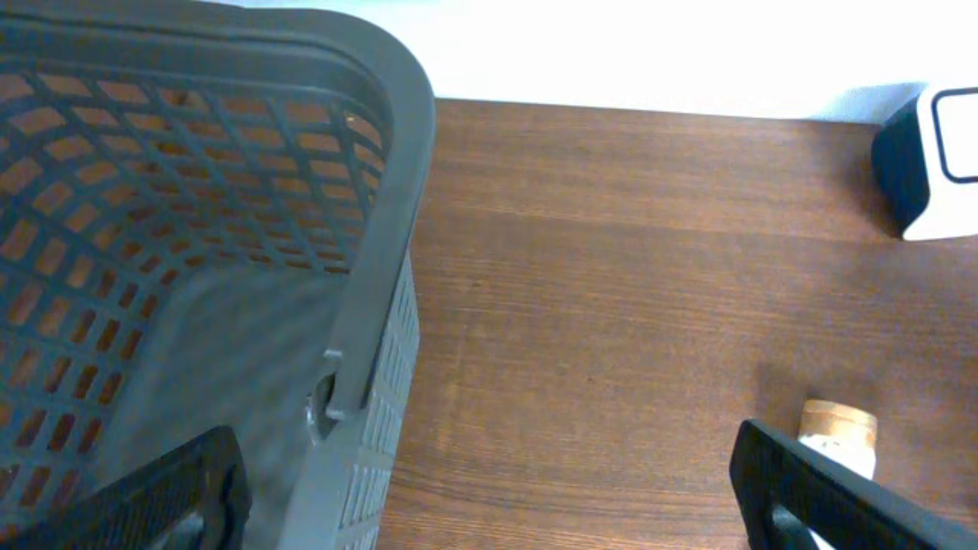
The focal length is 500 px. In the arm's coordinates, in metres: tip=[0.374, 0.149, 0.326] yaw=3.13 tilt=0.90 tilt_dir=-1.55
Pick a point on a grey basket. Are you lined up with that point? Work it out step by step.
Grey basket: pixel (150, 349)
Where the gripper would land if it went straight down: (507, 495)
Error right in the image ≈ -0.311 m
Error up in the image ≈ 0.114 m
Image right, in the arm's axes = (cos(yaw), sin(yaw)) = (cos(3.13), sin(3.13)) = (-1.000, 0.012)
Image up, in the arm's axes = (-sin(yaw), cos(yaw)) = (-0.012, -1.000)
Move = error right × image right + error up × image up = -0.311 × (-1.000, 0.012) + 0.114 × (-0.012, -1.000) = (0.310, -0.118) m
New position = tip + move = (0.374, 0.149) + (0.310, -0.118) = (0.684, 0.031) m
Length of the move = √(0.310² + (-0.118)²) = 0.332 m
Lined up (within 0.02 m)? 0.332 ≥ 0.02, so no
